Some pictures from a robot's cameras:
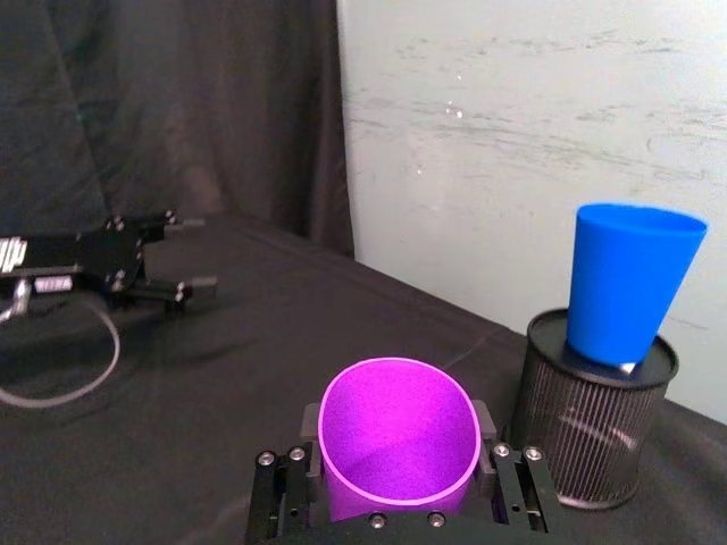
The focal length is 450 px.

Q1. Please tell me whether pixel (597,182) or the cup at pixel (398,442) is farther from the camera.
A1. Pixel (597,182).

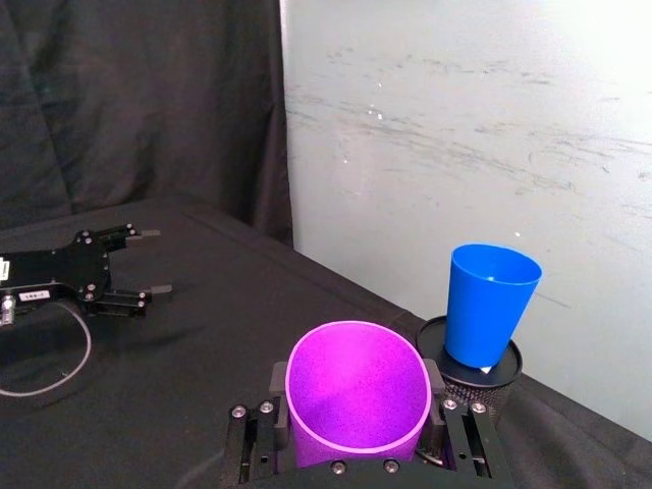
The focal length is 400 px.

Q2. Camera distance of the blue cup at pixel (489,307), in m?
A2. 0.275 meters.

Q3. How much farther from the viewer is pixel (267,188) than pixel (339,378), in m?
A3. 0.840 meters.

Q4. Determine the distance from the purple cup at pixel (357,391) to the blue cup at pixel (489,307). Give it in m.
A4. 0.145 meters.

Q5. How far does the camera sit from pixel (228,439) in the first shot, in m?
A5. 0.325 meters.

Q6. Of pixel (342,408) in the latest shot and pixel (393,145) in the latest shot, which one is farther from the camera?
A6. Pixel (393,145) in the latest shot.

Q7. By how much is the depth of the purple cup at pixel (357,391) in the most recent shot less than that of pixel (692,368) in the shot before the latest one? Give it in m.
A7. 0.421 meters.

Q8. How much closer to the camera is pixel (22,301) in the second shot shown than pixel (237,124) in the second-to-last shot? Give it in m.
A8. 0.470 meters.

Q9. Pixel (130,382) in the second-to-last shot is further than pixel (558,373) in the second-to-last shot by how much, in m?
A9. 0.127 meters.

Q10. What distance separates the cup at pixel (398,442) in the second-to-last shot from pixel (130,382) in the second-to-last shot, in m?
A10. 0.299 meters.

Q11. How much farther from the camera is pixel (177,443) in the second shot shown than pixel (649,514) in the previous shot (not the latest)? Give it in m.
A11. 0.070 meters.

